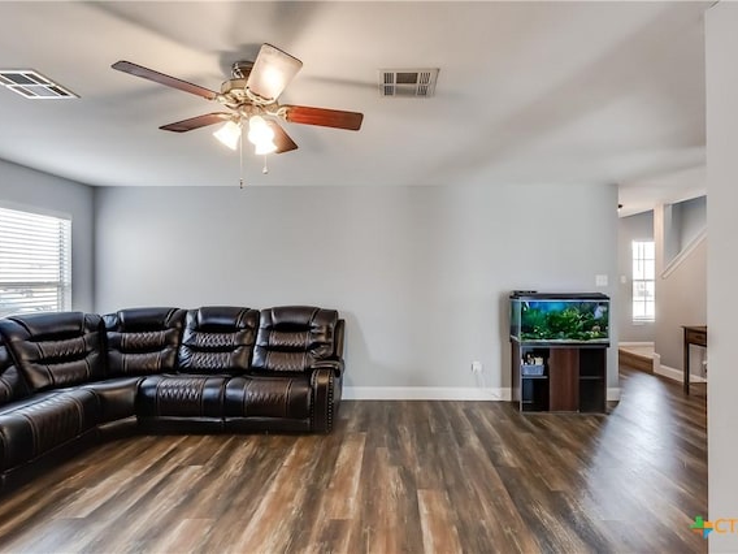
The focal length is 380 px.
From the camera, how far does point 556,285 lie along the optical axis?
435 cm

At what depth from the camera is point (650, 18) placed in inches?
59.1

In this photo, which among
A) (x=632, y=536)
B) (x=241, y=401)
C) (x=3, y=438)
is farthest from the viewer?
(x=241, y=401)

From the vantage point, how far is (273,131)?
6.71 ft

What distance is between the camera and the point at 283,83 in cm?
169

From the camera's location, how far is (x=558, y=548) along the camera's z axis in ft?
6.25

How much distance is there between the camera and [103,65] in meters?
1.98

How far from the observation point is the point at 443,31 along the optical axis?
1623 millimetres

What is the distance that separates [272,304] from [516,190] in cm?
321

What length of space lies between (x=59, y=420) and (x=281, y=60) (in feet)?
9.73

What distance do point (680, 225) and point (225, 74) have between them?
762 cm

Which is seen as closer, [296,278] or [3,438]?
[3,438]

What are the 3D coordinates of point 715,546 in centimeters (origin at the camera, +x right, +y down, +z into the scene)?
(134, 104, 139)

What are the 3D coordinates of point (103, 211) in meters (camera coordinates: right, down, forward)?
(-3.20, -0.79, 4.71)

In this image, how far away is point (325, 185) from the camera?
14.7 ft

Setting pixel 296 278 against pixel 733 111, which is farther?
pixel 296 278

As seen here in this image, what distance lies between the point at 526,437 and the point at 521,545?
4.85 ft

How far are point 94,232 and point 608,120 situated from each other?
544 cm

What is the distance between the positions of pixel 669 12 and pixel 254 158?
3.09 meters

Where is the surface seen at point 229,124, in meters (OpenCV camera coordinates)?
(-0.74, -0.81, 2.04)

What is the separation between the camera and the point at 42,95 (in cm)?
232

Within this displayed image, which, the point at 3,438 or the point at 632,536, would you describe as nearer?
the point at 632,536

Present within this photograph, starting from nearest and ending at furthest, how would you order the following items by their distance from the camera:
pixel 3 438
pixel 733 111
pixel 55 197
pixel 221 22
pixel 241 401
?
1. pixel 733 111
2. pixel 221 22
3. pixel 3 438
4. pixel 241 401
5. pixel 55 197
